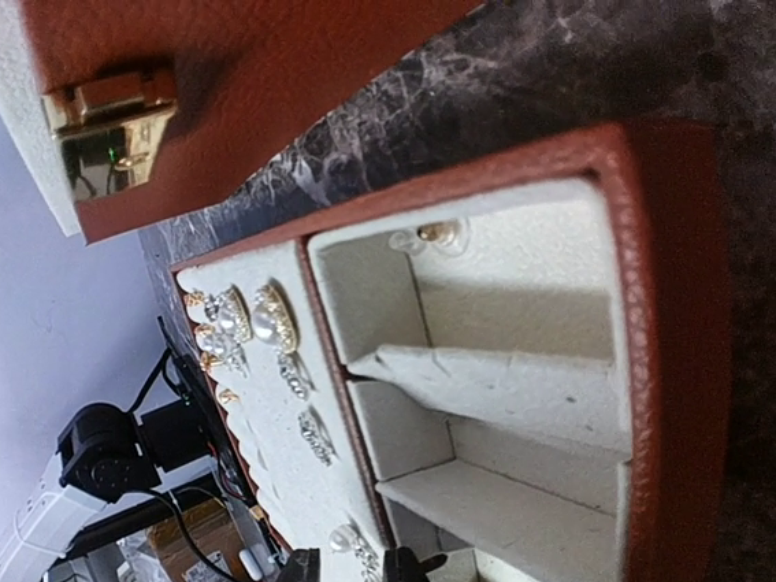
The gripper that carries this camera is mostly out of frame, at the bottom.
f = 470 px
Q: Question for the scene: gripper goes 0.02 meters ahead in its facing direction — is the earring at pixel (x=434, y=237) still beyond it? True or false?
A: false
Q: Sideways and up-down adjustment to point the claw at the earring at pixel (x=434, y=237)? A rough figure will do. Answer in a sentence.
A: I'd say 0.01 meters right and 0.07 meters up.
